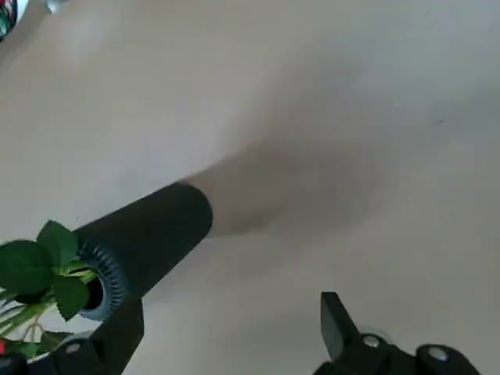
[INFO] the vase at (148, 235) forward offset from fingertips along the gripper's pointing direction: 5.7 in
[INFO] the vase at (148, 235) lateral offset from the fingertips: 3.7 in to the left
